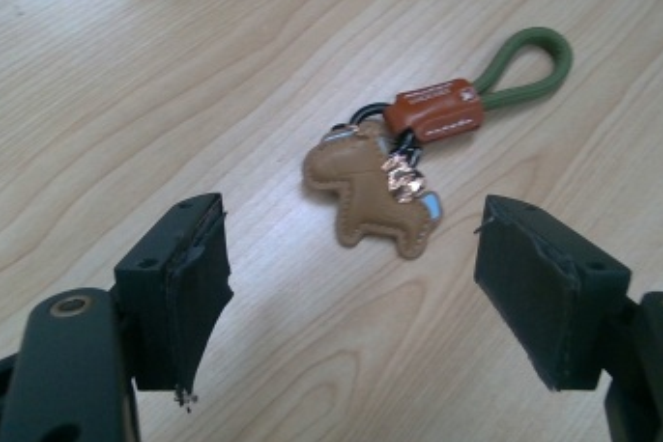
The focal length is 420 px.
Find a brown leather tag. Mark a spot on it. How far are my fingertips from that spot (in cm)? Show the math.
Where the fingertips would meet: pixel (345, 211), depth ≈ 10.8 cm
Brown leather tag: pixel (439, 109), depth ≈ 17.0 cm
Forward = object depth - fingertip depth = 17.0 - 10.8 = 6.2 cm
Right of the fingertips ≈ 4.1 cm
Down from the fingertips ≈ -4.5 cm
Straight-line distance = sqrt(forward^2 + right^2 + down^2) = sqrt(6.2^2 + 4.1^2 + (-4.5)^2) = 8.7 cm
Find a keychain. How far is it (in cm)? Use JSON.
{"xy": [358, 165], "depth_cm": 16.1}
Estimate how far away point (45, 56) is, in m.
0.181
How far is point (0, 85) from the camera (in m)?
0.175
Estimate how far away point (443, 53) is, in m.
0.199
